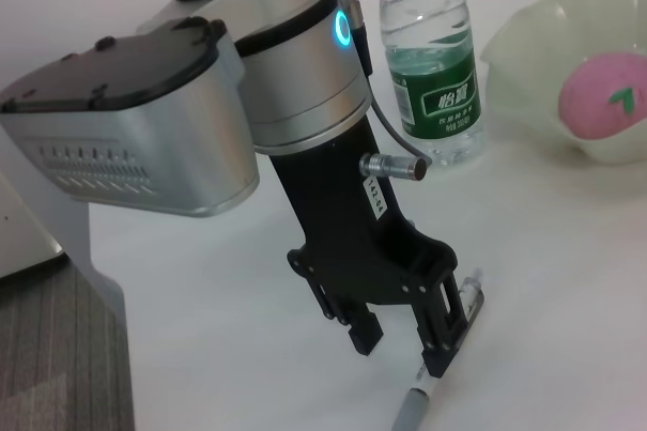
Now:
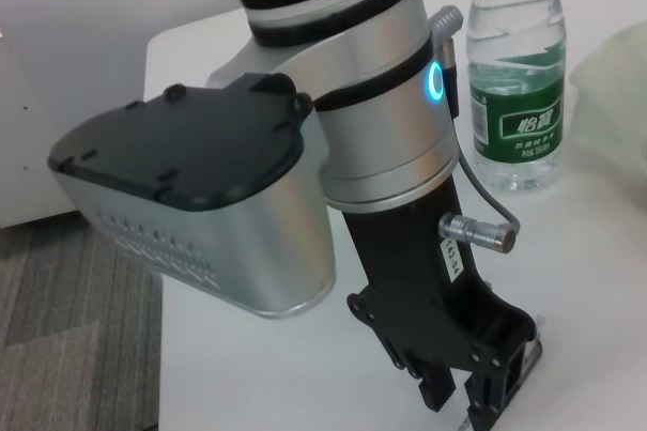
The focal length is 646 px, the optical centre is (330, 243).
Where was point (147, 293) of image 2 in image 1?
[112, 339]
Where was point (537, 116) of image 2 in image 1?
[454, 91]
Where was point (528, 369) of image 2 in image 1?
[473, 315]
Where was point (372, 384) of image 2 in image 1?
[334, 352]
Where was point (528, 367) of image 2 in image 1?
[473, 313]
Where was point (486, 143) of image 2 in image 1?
[412, 123]
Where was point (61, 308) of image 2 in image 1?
[25, 366]
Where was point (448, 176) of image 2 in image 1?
[362, 117]
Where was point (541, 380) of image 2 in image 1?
[486, 323]
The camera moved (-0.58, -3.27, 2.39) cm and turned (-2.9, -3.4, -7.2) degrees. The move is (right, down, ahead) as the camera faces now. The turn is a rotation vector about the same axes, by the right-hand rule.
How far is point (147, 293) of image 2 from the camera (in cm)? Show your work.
Match in image 1: (112, 339)
Lens distortion: small
Corrected for the turn = (112, 339) rotated by (2.9, 3.4, 7.2) degrees = (147, 279)
Shift in y = 279 - 293 = -14 px
Pixels from centre = 279 - 243 = 36 px
Depth = (focal length × move down - pixels from centre × move ahead) / shift = (646 × (-3.27) - 36 × 2.39) / (-14) = (-2112.42 - 86.04) / (-14) = -2198.46 / (-14) = 157.0 cm
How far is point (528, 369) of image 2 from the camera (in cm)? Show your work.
Match in image 1: (473, 315)
Lens distortion: small
Corrected for the turn = (473, 315) rotated by (2.9, 3.4, 7.2) degrees = (505, 303)
Shift in y = 303 - 369 = -66 px
Pixels from centre = 303 - 243 = 60 px
Depth = (focal length × move down - pixels from centre × move ahead) / shift = (646 × (-3.27) - 60 × 2.39) / (-66) = (-2112.42 - 143.4) / (-66) = -2255.82 / (-66) = 34.2 cm
